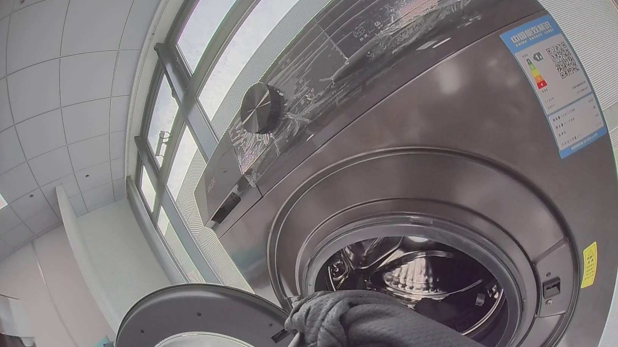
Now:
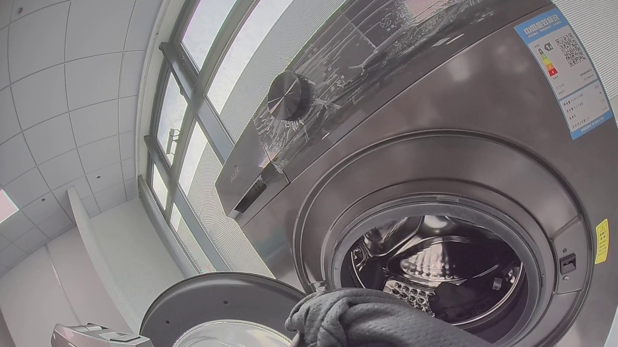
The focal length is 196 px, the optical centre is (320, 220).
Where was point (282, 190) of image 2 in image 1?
[256, 203]
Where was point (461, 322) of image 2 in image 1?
hidden
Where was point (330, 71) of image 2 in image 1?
[301, 84]
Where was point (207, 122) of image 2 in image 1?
[197, 126]
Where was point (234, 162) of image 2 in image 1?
[211, 172]
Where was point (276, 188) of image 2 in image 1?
[250, 201]
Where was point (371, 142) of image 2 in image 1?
[341, 158]
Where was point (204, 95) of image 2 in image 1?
[195, 99]
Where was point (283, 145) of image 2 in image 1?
[255, 159]
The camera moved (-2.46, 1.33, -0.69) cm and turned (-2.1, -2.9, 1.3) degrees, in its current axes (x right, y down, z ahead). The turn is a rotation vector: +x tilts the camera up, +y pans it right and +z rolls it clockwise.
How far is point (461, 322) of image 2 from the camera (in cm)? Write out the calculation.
Match in image 1: hidden, so can't triangulate
Depth by eye ≈ 31.3 cm
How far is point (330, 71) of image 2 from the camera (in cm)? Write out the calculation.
Match in image 1: (301, 84)
Lens distortion: too large to triangulate
Depth by eye ≈ 17.6 cm
